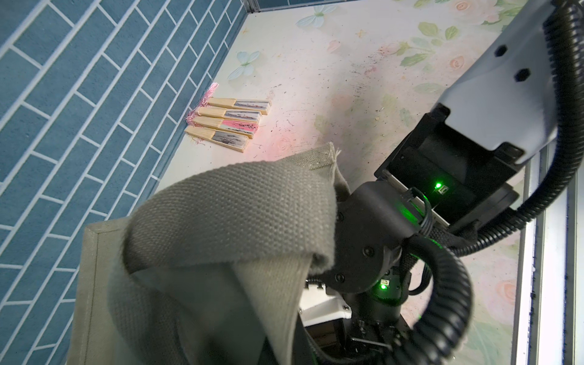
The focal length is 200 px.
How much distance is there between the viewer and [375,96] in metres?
0.43

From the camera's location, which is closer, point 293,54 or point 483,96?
point 483,96

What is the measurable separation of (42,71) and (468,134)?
23.11 inches

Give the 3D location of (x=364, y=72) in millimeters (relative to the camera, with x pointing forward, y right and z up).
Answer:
(457, 176, 257)

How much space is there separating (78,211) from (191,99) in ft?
1.19

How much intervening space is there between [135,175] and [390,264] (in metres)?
0.58

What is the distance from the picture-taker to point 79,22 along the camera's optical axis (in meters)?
0.37

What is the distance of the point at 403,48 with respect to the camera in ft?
1.47

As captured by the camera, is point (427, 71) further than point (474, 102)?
Yes

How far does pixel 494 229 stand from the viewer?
0.15m

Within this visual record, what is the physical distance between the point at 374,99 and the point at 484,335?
39.8cm

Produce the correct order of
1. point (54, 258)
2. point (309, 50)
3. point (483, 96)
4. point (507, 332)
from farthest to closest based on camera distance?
1. point (309, 50)
2. point (54, 258)
3. point (507, 332)
4. point (483, 96)

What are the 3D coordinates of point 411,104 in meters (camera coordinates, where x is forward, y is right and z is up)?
(0.399, 0.245, 0.167)

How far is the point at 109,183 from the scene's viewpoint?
0.45 meters

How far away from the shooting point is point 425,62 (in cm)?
42.1

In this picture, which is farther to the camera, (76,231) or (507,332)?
(76,231)

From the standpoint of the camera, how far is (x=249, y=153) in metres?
0.47

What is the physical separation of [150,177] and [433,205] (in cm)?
59.9

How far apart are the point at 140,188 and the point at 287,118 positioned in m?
0.40

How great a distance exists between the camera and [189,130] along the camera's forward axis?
1.808ft

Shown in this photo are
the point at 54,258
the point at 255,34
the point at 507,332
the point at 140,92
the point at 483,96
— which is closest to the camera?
the point at 483,96

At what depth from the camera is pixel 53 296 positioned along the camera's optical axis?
40.9 cm

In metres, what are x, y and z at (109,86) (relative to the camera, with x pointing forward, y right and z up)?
(0.423, -0.361, 0.212)
